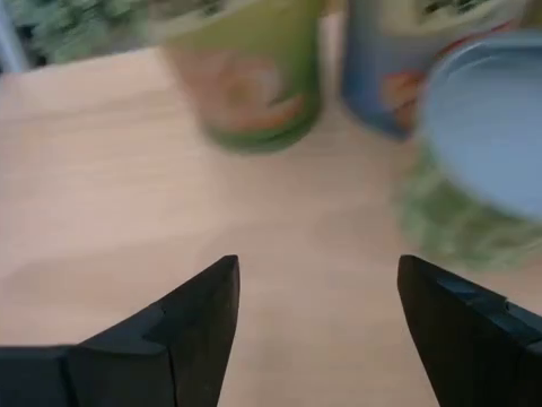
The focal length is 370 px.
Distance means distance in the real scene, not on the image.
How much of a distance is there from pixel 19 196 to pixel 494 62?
21.6cm

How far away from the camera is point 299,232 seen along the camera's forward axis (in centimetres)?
15.9

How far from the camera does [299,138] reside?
0.175 meters

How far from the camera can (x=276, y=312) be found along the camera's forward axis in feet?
0.482

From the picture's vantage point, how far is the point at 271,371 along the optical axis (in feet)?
0.454

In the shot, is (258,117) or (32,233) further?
(32,233)

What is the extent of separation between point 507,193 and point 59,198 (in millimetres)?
190

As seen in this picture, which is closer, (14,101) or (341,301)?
(341,301)

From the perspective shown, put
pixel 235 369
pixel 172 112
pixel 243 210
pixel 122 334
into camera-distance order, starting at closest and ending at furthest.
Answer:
pixel 122 334 < pixel 235 369 < pixel 243 210 < pixel 172 112

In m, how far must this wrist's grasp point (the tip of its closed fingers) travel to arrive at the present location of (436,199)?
0.042

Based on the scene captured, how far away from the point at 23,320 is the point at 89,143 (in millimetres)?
90

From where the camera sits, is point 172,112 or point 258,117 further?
point 172,112

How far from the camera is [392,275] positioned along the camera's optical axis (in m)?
0.146

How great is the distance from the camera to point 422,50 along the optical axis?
0.398 ft

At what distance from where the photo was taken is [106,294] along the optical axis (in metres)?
0.161

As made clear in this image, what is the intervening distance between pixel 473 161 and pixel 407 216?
43 mm

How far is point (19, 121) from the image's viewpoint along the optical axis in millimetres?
208

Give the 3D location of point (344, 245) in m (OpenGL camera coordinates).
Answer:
(0.031, -0.018, -0.153)

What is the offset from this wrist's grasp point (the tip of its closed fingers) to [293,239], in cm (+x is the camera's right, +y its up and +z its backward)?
(-0.7, 0.4, -5.0)

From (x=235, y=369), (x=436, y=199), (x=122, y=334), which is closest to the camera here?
(x=122, y=334)

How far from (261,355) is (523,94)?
130 millimetres

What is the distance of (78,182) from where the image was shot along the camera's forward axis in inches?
7.33

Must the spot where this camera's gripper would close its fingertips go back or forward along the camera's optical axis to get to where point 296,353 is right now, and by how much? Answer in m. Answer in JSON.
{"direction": "forward", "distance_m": 0.031}

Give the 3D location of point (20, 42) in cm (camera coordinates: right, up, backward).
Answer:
(-24.0, 15.5, -36.3)

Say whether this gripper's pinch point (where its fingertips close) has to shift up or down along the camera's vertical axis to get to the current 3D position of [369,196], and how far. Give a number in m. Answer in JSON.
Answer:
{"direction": "up", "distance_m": 0.023}

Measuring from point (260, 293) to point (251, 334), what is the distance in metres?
0.016

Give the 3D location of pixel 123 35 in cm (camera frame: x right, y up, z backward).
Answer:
(-12.9, 14.7, -32.6)
